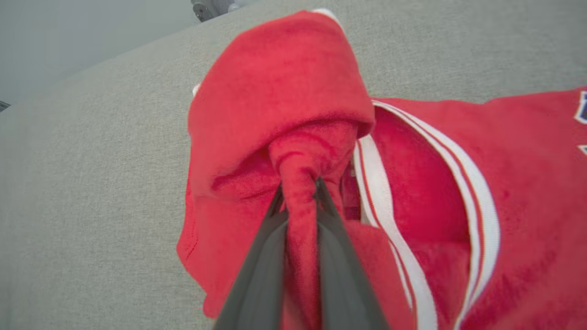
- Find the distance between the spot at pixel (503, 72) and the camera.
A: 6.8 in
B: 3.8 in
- A
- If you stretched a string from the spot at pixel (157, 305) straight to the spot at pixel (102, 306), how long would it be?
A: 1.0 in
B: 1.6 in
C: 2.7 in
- C
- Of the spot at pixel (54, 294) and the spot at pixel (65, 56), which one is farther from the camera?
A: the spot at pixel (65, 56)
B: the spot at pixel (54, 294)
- A
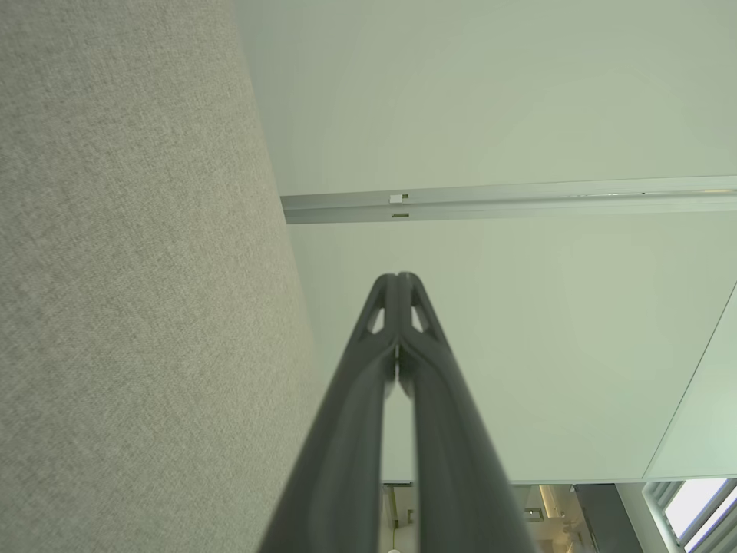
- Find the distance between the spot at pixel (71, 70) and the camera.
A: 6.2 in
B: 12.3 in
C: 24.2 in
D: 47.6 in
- A
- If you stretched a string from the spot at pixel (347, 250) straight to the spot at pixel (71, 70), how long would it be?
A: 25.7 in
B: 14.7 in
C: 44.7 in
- A
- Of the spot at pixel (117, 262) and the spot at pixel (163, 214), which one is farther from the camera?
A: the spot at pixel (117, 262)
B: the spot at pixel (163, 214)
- B
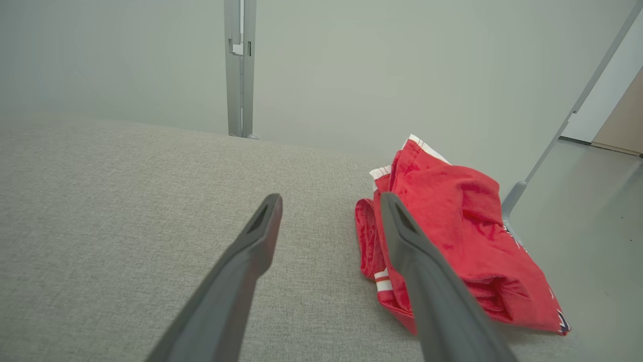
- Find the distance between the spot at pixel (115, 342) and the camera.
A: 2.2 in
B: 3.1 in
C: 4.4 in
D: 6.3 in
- D
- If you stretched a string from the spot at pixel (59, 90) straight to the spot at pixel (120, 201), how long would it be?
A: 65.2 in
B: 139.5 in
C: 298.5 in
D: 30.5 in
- D
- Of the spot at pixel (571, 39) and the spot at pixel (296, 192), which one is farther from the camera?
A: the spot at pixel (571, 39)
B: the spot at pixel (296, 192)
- A
